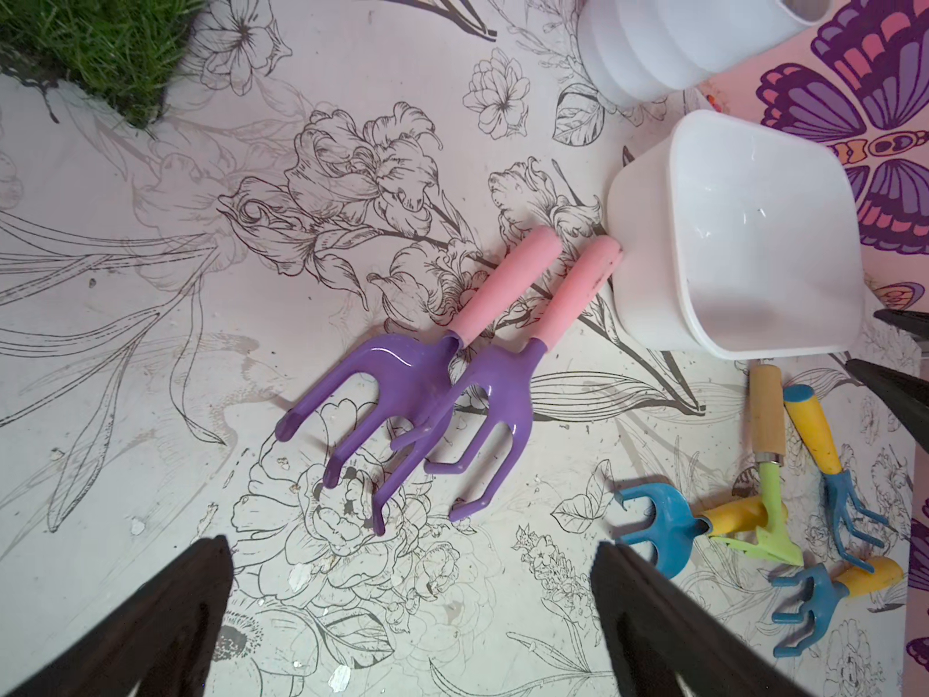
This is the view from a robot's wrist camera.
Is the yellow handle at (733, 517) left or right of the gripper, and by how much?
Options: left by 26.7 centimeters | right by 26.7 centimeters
right by 26.7 centimeters
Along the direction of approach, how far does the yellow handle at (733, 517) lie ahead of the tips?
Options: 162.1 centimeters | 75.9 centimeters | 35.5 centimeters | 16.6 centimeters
16.6 centimeters
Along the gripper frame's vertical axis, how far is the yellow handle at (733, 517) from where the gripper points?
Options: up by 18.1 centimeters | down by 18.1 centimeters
down by 18.1 centimeters
